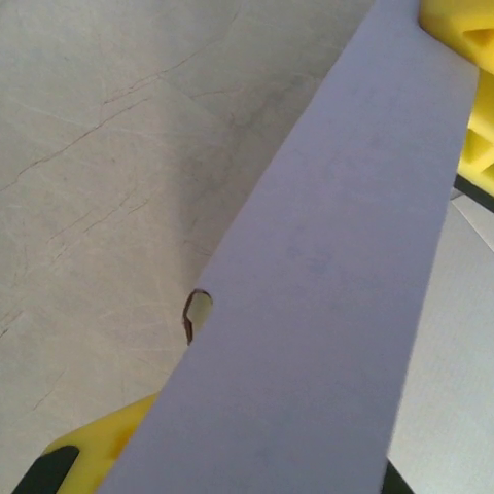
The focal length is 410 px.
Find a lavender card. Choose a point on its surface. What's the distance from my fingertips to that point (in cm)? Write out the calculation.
Where the fingertips would meet: pixel (208, 401), depth ≈ 9.3 cm
Lavender card: pixel (324, 309), depth ≈ 5.7 cm
Ahead = object depth - fingertip depth = 5.7 - 9.3 = -3.6 cm
Right of the fingertips ≈ 1.6 cm
Down from the fingertips ≈ -2.7 cm
Total distance = sqrt(ahead^2 + right^2 + down^2) = sqrt((-3.6)^2 + 1.6^2 + (-2.7)^2) = 4.8 cm
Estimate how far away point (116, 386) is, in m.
0.155
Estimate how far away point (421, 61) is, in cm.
8.7
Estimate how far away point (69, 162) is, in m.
0.161
